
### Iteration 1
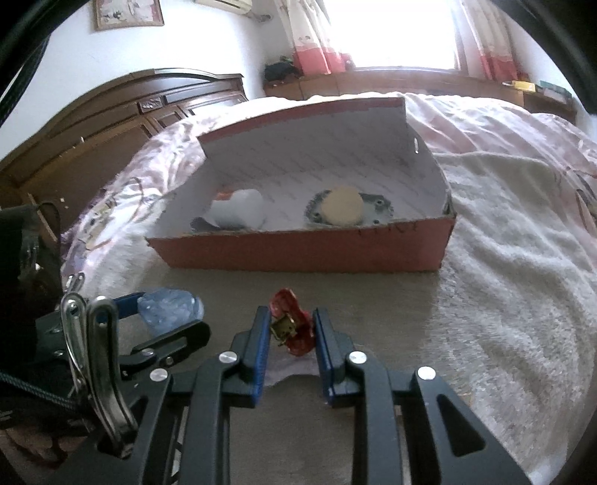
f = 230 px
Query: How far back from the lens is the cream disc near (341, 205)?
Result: 16.1 centimeters
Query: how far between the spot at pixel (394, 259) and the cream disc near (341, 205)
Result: 5.4 centimeters
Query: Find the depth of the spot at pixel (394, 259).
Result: 14.6 centimeters
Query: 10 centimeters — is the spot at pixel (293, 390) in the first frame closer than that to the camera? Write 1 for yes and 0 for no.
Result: 0
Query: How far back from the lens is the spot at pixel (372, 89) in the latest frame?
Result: 168.2 centimeters

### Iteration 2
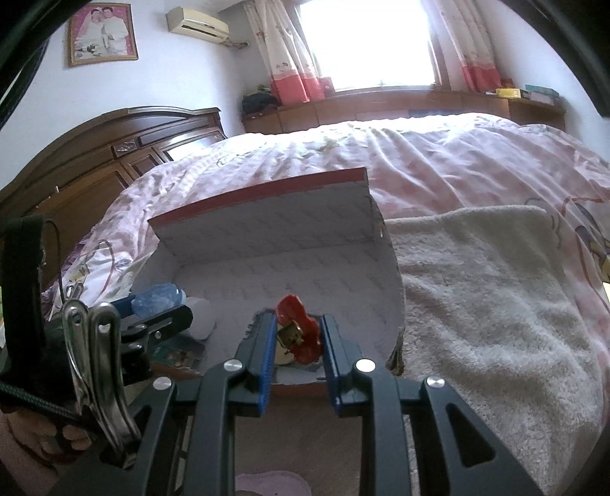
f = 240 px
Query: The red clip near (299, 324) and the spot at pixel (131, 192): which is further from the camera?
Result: the spot at pixel (131, 192)
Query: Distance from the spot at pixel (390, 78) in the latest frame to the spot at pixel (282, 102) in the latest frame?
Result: 128.5 centimeters
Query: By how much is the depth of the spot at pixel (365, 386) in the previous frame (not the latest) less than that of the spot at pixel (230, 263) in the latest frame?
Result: 22.9 centimeters

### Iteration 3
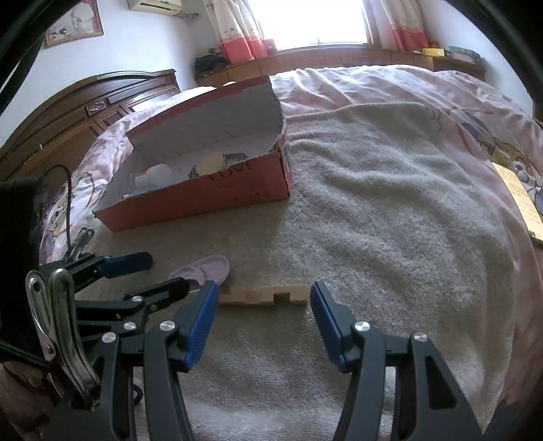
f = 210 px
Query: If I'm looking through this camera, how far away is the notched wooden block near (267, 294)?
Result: 13.4 centimeters
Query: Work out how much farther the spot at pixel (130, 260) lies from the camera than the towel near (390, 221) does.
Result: 2.2 centimeters
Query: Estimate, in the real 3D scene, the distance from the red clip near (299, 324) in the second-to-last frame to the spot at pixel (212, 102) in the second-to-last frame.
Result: 223.4 centimeters

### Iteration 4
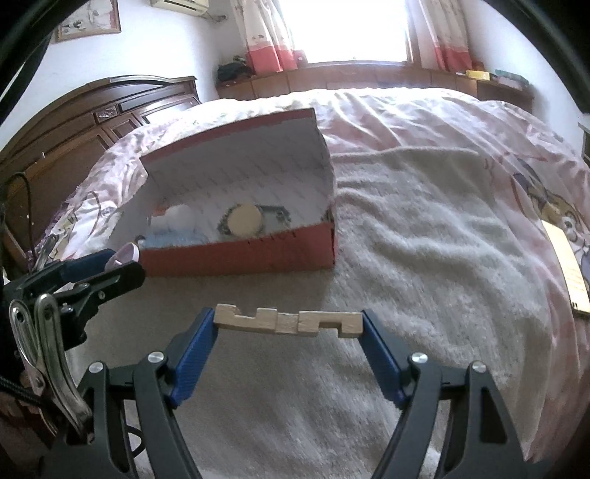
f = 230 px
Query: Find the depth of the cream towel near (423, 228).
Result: 19.4 centimeters
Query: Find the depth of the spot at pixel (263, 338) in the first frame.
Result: 9.2 centimeters

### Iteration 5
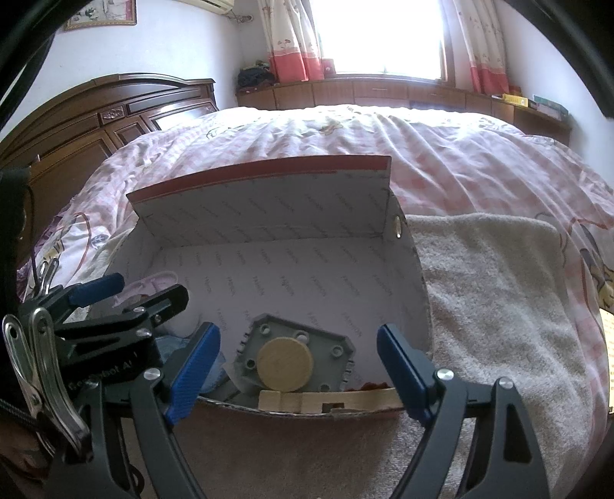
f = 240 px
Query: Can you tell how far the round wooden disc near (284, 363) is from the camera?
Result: 12.0 centimeters
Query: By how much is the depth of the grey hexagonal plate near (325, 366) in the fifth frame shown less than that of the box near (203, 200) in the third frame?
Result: 7.7 centimeters
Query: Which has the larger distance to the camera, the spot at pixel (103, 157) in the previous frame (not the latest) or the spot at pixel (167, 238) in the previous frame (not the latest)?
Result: the spot at pixel (103, 157) in the previous frame (not the latest)
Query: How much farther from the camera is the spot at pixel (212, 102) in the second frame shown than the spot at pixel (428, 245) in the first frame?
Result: 151.1 centimeters
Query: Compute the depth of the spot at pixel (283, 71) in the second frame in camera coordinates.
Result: 183.7 centimeters
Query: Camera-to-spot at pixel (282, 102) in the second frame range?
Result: 203.9 centimeters
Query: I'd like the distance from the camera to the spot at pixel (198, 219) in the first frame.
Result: 23.1 centimeters
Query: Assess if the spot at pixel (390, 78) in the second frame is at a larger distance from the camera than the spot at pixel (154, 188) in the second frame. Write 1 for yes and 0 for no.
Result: 1
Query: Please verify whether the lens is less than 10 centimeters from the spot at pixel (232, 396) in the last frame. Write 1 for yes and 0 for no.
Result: 0
